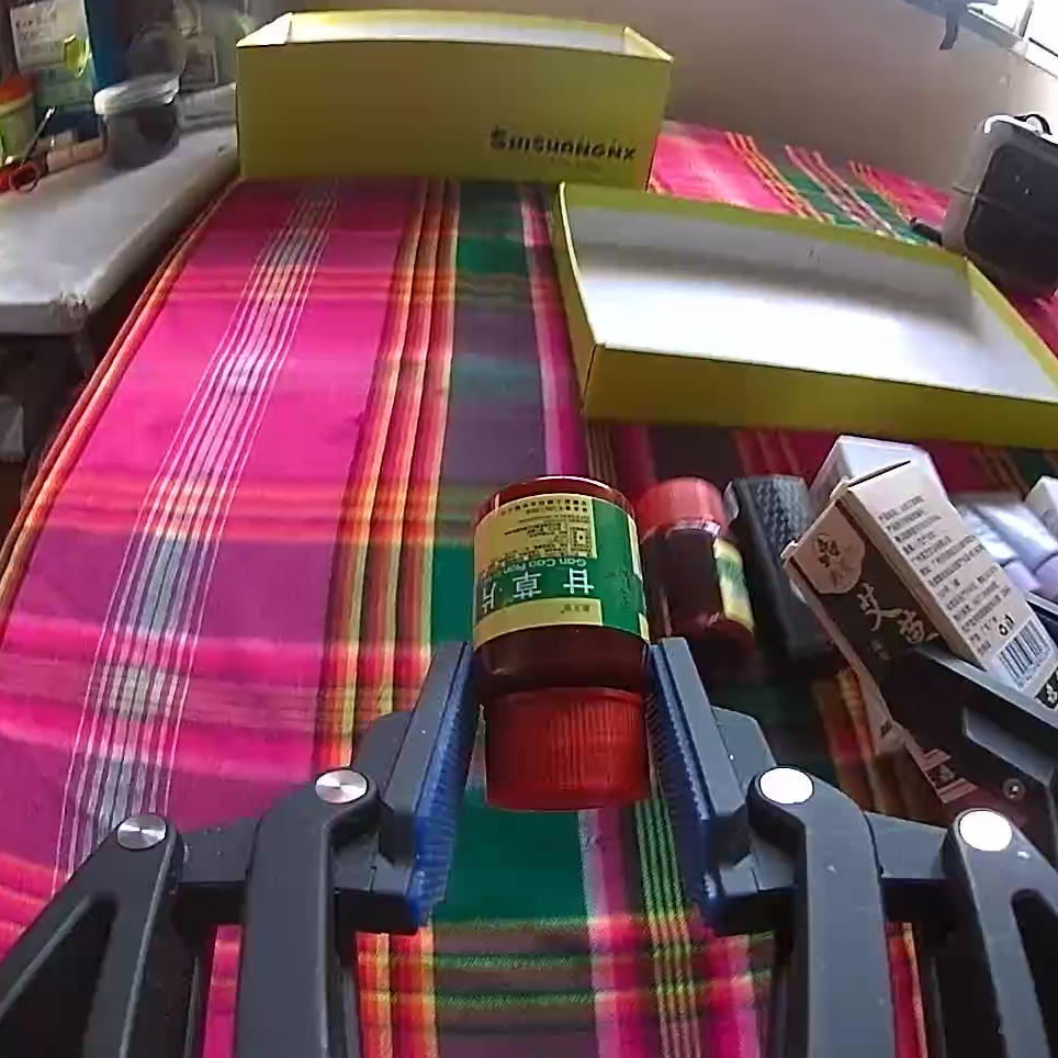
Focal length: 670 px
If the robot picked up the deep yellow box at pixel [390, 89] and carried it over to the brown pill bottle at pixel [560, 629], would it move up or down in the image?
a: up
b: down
b: down
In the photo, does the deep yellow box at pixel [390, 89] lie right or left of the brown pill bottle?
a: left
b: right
a: left
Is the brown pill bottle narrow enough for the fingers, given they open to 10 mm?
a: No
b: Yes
a: No
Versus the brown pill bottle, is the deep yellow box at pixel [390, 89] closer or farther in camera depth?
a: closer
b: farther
b: farther
